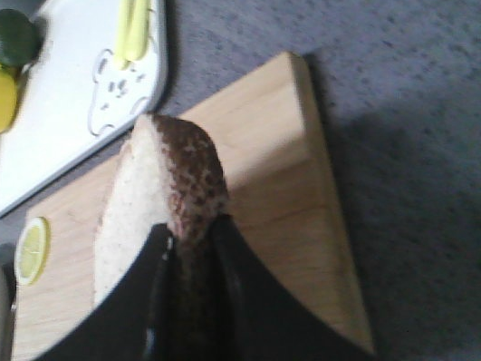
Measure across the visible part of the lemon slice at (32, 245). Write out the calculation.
True span ≈ 5.8 cm
Edge pixels: (23, 284), (40, 217)
Span in pixels = √((40 - 23)² + (284 - 217)²) = 69 px
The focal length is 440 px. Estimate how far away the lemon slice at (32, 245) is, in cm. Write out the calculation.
Depth = focal length × true span / span in pixels = 440 × 5.8 / 69 = 37.0 cm
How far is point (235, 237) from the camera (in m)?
0.102
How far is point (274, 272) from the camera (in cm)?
20.0
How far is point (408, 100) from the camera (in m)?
0.195
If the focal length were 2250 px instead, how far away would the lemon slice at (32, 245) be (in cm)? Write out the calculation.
Depth = focal length × true span / span in pixels = 2250 × 5.8 / 69 = 189.1 cm
